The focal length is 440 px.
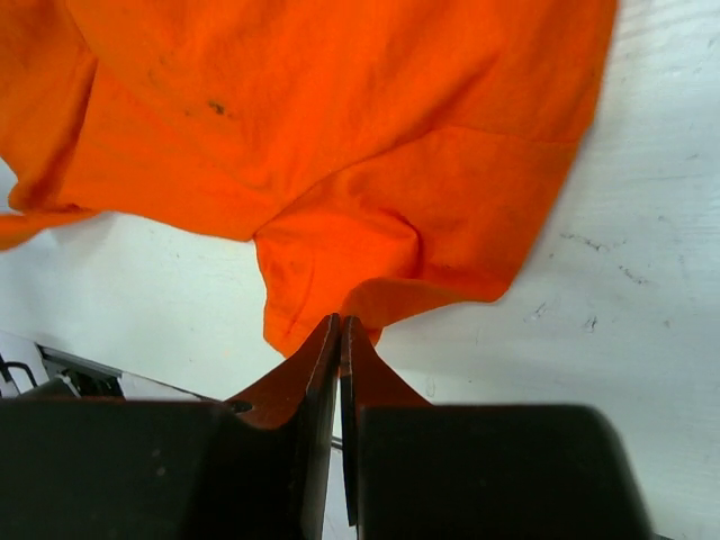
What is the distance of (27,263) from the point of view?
53.0 centimetres

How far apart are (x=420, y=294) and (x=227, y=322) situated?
183 mm

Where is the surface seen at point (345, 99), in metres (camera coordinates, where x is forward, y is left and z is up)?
(0.198, 0.007, 0.080)

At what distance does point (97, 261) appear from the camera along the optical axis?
0.421m

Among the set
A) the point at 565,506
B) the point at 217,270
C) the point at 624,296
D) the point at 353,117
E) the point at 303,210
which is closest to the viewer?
the point at 565,506

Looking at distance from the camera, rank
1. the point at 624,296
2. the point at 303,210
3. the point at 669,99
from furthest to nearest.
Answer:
the point at 303,210, the point at 624,296, the point at 669,99

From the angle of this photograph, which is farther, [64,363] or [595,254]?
[64,363]

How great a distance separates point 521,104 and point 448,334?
113mm

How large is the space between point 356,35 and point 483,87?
6.0cm

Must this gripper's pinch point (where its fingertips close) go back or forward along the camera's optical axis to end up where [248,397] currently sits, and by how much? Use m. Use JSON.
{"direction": "back", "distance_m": 0.070}

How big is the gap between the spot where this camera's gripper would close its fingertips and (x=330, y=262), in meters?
0.097

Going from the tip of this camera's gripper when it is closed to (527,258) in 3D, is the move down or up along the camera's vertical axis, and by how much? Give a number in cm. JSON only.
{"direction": "up", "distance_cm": 2.4}

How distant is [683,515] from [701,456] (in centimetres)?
3.3

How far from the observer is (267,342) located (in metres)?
0.299

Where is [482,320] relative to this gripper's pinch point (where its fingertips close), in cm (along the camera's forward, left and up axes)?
(6.1, -6.4, -0.4)

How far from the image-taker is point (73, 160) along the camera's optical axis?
35.5cm

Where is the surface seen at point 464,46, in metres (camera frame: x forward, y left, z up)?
(0.164, -0.039, 0.086)

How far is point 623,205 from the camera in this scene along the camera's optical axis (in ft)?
0.527

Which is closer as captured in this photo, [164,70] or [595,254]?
[595,254]

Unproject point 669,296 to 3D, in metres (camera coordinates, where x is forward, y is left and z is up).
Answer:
(0.162, -0.115, -0.007)

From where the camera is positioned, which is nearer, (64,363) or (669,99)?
(669,99)

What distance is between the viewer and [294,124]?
227mm

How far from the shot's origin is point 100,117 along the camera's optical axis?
1.054ft

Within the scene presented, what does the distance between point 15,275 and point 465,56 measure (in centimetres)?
64.5

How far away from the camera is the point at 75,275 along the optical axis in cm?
46.0

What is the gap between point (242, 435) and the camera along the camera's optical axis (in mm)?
37

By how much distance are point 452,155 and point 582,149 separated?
0.049 meters
